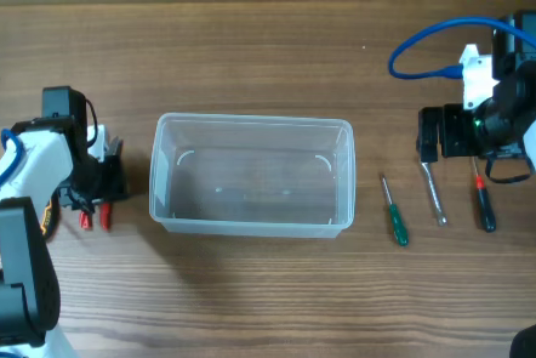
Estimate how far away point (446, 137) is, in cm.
67.5
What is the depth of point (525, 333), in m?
0.48
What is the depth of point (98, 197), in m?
0.84
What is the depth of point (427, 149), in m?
0.70
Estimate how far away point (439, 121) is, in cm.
69.4
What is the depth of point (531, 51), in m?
0.56
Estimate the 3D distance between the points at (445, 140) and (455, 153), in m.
0.02
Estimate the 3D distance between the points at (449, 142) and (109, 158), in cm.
49.3
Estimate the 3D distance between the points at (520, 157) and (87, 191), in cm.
58.9
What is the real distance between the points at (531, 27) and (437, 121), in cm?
16.3
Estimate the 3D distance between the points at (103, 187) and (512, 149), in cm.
56.8
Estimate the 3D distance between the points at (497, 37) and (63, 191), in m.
0.63
